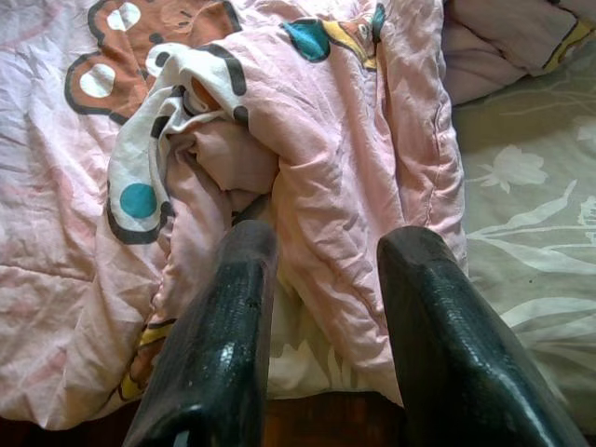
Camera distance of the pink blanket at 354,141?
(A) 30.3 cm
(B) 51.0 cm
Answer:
A
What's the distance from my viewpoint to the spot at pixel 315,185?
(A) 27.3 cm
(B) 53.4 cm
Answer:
A
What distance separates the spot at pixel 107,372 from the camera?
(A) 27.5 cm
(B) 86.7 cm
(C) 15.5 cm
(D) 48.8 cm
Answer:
A
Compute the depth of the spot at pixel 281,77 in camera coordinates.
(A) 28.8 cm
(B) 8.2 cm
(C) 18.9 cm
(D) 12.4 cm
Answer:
A
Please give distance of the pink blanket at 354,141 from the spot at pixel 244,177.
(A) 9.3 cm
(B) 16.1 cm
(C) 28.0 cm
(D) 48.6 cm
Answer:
A
